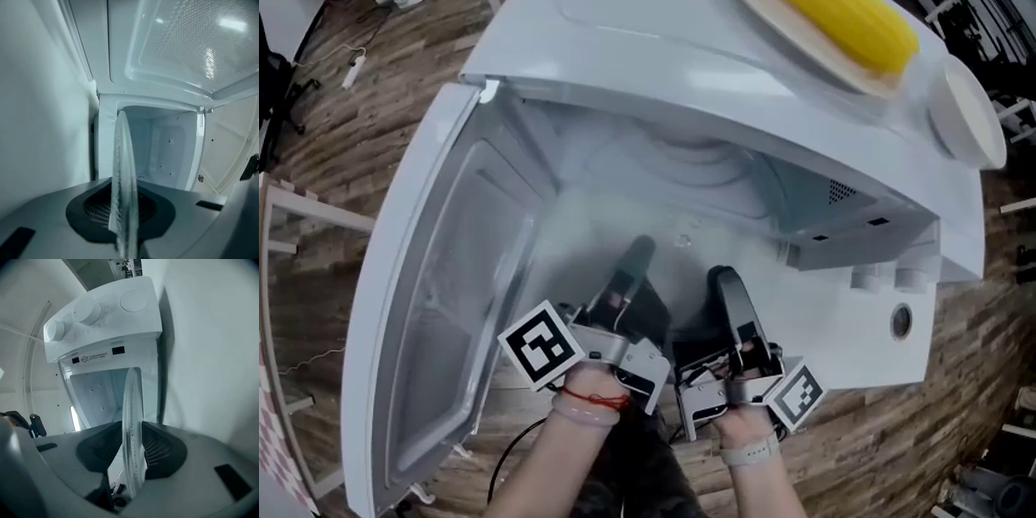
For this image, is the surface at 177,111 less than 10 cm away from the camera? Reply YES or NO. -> NO
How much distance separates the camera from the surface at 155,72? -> Approx. 8.7 cm
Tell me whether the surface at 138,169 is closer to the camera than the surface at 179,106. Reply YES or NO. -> NO
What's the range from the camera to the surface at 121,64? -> Approx. 7.0 cm
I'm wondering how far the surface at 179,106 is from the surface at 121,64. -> Approx. 13.2 cm
